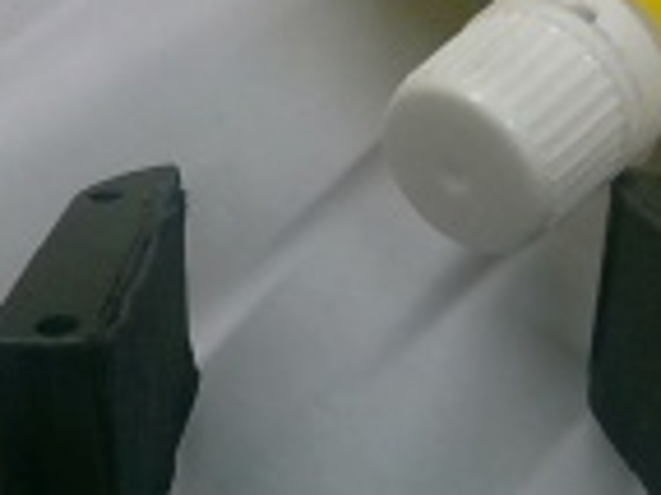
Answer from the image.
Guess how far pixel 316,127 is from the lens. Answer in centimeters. 12.3 centimeters
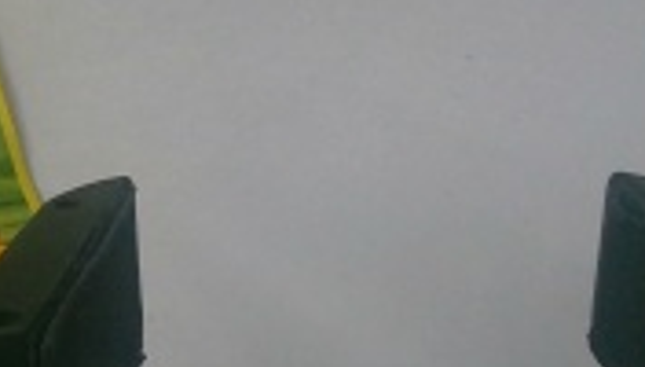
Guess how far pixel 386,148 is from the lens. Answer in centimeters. 18.7 centimeters
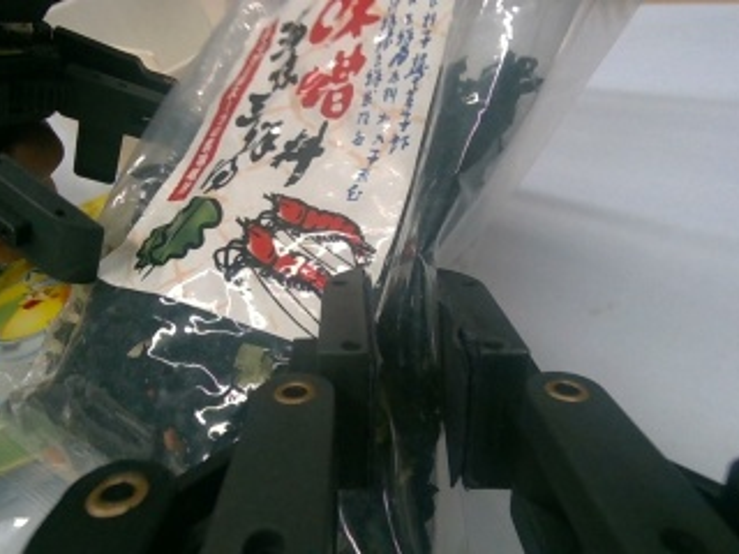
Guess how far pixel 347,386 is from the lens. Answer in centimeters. 7.3 centimeters
